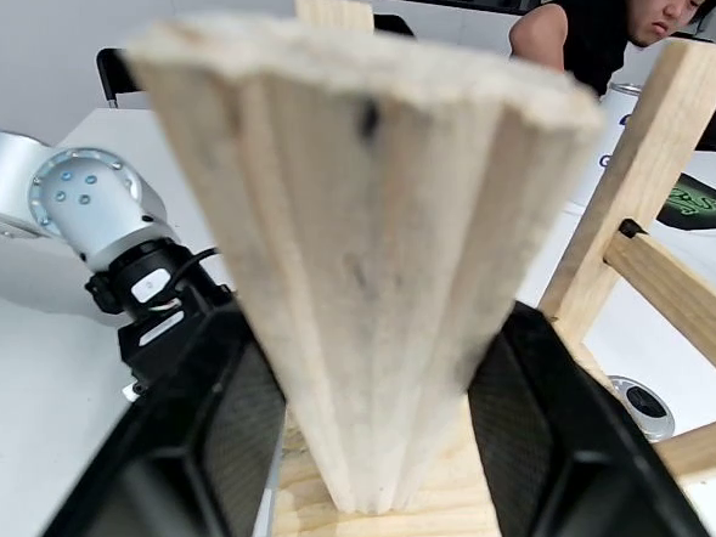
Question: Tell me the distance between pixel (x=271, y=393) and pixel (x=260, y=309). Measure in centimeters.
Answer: 2.1 centimeters.

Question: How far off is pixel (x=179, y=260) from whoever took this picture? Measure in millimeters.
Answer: 238 millimeters.

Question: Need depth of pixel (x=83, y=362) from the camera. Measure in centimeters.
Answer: 25.9 centimeters.

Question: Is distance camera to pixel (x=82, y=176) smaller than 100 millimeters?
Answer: No.

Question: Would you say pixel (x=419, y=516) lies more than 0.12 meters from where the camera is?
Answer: Yes.

